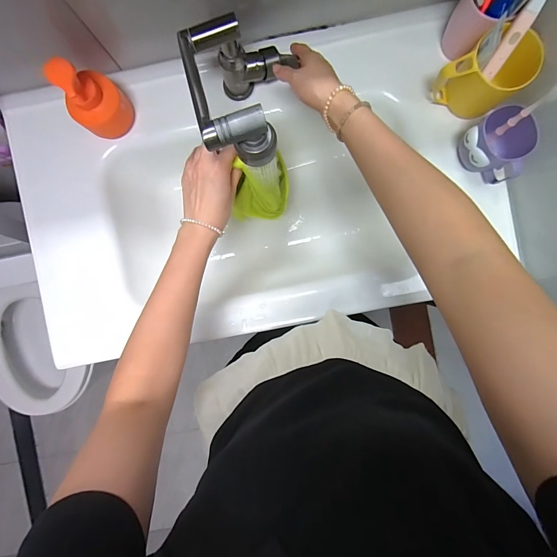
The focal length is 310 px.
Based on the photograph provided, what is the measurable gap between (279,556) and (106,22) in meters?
0.69

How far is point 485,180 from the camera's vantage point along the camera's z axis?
512 mm

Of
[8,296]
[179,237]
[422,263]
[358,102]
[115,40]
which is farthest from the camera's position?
[8,296]

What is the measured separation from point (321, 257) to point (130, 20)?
0.52 m

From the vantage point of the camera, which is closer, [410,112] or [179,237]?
[179,237]

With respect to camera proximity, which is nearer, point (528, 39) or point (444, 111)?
point (528, 39)

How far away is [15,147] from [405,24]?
0.69 meters

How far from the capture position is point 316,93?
13.76 inches

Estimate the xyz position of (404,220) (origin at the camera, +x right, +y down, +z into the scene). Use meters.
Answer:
(0.117, -0.054, 0.288)

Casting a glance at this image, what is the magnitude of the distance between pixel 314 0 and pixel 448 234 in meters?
0.49

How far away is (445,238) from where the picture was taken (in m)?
0.25

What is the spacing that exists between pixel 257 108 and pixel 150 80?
1.170 feet

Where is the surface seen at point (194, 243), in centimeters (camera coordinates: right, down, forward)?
(-10.0, -4.2, 37.2)

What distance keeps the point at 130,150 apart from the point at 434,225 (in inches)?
20.23

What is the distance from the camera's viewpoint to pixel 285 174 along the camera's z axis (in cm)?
53.6

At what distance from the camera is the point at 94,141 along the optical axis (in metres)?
0.53

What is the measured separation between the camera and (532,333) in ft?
0.61

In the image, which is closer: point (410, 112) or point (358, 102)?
point (358, 102)

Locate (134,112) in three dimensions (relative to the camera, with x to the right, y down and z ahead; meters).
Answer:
(-0.249, -0.286, 0.529)

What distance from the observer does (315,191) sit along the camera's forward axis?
2.248 ft

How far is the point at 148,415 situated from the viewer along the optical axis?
12.25 inches

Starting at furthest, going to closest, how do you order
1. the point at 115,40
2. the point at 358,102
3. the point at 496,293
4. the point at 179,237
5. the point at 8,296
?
the point at 8,296 → the point at 115,40 → the point at 179,237 → the point at 358,102 → the point at 496,293

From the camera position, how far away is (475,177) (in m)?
0.53
